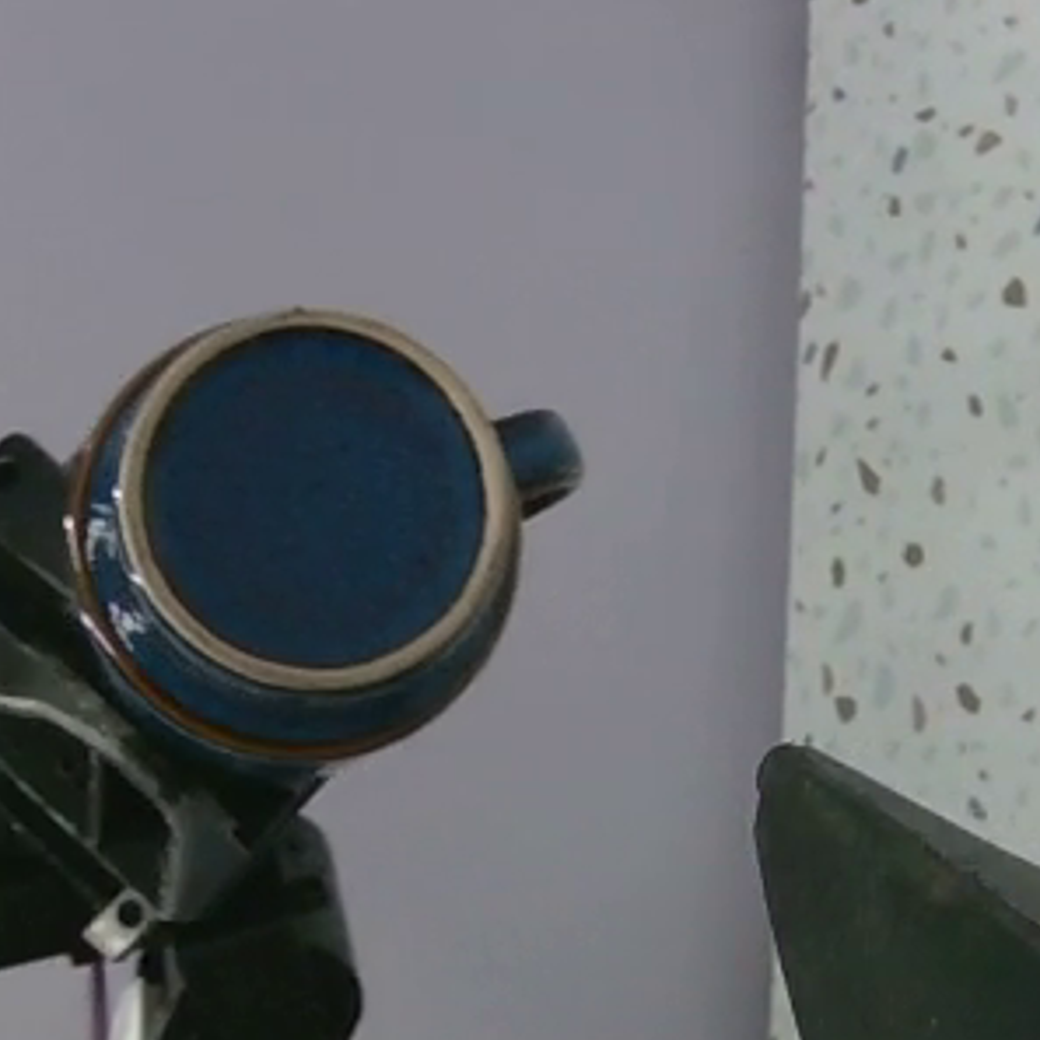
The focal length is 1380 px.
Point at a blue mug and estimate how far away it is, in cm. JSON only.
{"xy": [299, 498], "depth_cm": 17.7}
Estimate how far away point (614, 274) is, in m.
0.90
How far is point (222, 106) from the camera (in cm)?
84.3
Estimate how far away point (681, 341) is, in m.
0.91
